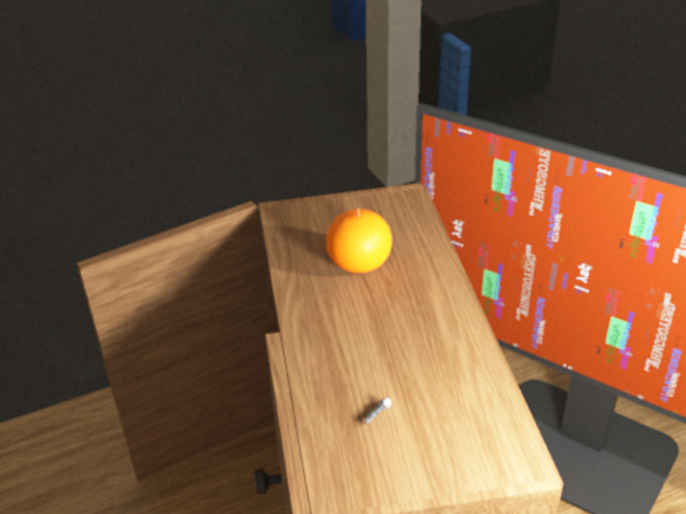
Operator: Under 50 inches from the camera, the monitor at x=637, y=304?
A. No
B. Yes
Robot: B. Yes
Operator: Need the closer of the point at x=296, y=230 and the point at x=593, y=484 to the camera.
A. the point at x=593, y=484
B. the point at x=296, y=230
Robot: B. the point at x=296, y=230
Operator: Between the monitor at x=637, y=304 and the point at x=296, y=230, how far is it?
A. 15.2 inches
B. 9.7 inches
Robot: A. 15.2 inches
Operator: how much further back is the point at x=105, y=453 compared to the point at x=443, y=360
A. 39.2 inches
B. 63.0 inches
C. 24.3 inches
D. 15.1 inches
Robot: D. 15.1 inches
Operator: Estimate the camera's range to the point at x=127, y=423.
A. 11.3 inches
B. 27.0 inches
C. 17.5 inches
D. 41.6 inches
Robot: D. 41.6 inches
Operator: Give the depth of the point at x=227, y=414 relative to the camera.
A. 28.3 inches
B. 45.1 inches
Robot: B. 45.1 inches
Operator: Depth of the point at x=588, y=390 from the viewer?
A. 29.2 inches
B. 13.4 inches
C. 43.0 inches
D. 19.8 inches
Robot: C. 43.0 inches
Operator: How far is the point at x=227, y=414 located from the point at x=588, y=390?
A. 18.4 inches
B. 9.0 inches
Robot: A. 18.4 inches
